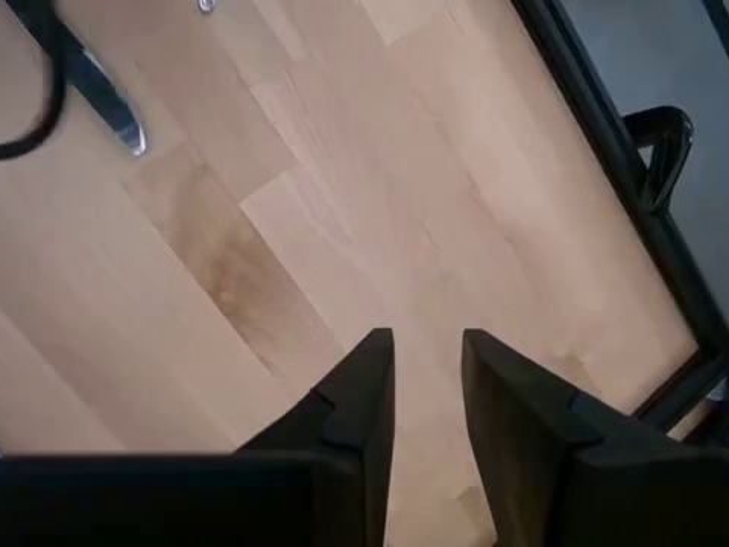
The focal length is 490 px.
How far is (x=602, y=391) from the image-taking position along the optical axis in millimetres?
389

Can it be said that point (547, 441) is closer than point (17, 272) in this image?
Yes

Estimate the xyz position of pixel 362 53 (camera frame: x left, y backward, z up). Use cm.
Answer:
(0.1, -32.6, 14.5)

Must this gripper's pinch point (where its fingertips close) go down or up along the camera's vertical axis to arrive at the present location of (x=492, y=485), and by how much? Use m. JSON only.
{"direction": "down", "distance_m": 0.019}

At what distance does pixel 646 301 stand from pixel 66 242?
1.374 feet

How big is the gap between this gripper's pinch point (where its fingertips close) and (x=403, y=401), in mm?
248

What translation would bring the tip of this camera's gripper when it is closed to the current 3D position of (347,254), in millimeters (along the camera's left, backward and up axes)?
(25, -222, 31)

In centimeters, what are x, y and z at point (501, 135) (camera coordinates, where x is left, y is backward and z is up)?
(-10.0, -35.5, 10.0)

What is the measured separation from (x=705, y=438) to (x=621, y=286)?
0.152 m

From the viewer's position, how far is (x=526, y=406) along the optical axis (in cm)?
7.1

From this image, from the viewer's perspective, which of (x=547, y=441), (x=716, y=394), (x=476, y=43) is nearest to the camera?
(x=547, y=441)

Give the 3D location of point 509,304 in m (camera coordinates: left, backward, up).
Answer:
(-0.108, -0.364, -0.023)

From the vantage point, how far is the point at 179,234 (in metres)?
0.303

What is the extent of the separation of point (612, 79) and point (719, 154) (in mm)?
455

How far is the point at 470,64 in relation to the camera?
0.346 meters

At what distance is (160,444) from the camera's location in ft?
1.002

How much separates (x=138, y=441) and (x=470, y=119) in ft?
0.992

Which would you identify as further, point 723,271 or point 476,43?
point 723,271

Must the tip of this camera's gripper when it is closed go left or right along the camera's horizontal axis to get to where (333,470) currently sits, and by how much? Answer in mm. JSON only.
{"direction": "left", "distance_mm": 16}

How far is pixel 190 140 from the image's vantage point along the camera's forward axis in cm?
30.2

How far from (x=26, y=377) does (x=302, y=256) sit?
173 millimetres

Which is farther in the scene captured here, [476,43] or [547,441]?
[476,43]

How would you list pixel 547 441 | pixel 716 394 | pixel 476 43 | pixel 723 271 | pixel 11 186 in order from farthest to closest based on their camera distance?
pixel 723 271 → pixel 716 394 → pixel 476 43 → pixel 11 186 → pixel 547 441

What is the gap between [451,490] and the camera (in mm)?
358

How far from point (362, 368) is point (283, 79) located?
0.273m

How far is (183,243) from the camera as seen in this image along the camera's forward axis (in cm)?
30.4

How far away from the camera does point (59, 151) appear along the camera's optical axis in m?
0.284
